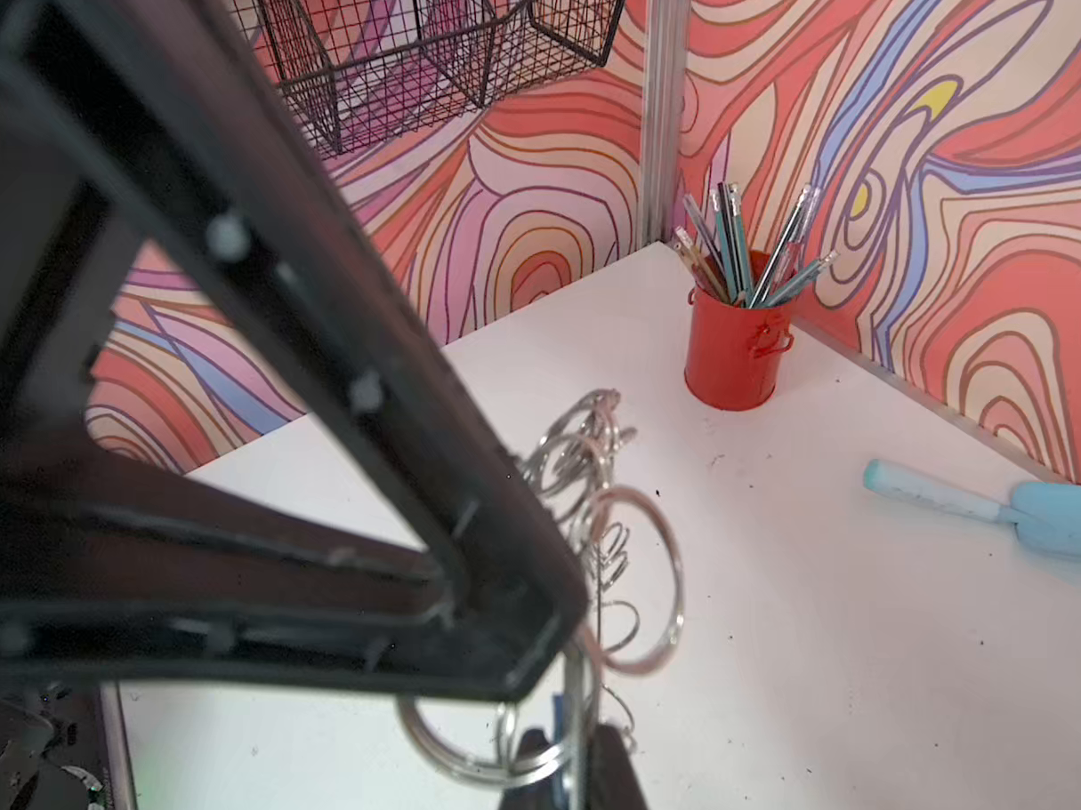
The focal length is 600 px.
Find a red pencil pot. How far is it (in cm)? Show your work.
Position in the image: (737, 343)
Edges: (688, 344), (779, 362)
Span in the image = √((779 − 688)² + (362 − 344)²) = 93 px
True span ≈ 8.6 cm
Distance = focal length × true span / span in the image = 600 × 8.6 / 93 = 55.5 cm
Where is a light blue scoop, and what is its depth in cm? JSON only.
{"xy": [1068, 521], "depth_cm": 47.5}
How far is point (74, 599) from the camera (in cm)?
4.9
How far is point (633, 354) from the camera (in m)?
0.661
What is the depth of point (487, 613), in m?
0.060
